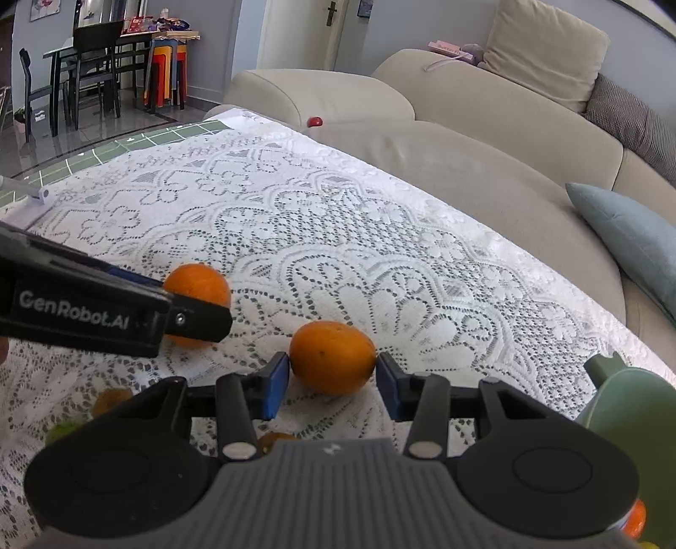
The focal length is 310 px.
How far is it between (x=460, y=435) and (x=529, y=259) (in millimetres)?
276

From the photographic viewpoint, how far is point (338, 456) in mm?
52

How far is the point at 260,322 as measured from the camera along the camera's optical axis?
19.7cm

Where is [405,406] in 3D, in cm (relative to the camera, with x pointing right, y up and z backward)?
(2.4, -4.0, -9.6)

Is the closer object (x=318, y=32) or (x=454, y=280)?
(x=454, y=280)

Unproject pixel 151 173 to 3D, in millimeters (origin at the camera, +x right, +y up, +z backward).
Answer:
(-221, 135, -324)

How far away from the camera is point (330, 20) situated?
2057mm

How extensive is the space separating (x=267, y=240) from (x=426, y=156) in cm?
41.5

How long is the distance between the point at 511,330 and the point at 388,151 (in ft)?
1.34

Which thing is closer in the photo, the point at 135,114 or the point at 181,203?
the point at 181,203

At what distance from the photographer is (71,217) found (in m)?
0.24

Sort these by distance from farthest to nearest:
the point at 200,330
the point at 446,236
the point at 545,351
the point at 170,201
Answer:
the point at 446,236 > the point at 170,201 > the point at 545,351 > the point at 200,330

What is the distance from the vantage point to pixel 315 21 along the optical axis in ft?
6.51

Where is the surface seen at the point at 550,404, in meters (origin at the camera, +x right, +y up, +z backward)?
(0.161, -0.089, -0.182)

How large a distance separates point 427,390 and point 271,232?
0.22 m

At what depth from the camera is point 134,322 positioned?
0.08 m

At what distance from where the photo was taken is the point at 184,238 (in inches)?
9.61

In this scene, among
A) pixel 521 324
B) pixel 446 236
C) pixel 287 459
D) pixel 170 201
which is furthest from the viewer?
pixel 446 236

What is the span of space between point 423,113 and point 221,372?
114.1 centimetres

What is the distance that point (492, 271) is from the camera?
0.30 meters

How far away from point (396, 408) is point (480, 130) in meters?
1.10

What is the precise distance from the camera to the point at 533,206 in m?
0.48

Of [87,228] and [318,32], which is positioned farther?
[318,32]
